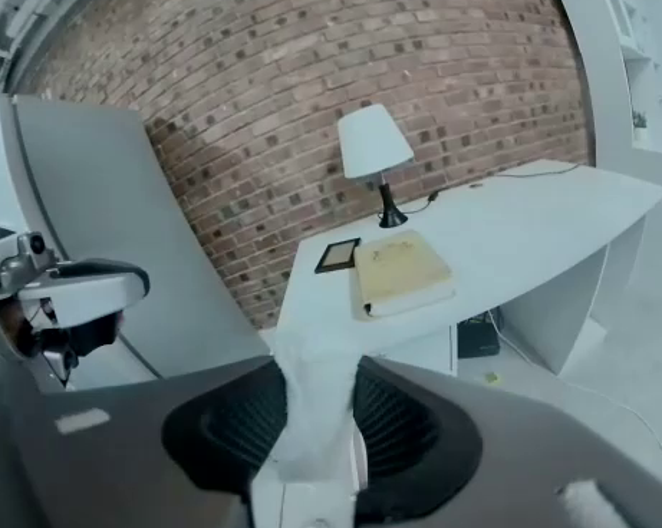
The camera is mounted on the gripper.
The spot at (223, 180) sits 74.8 centimetres from the camera.
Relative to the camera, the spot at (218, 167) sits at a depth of 72.5 centimetres.
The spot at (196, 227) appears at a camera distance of 82.6 centimetres.
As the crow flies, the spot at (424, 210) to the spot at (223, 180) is 74.6 centimetres.
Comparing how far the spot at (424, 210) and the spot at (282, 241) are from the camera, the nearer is the spot at (424, 210).
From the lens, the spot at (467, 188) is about 72.6 centimetres away.
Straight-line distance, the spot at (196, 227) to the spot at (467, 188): 110.6 centimetres.
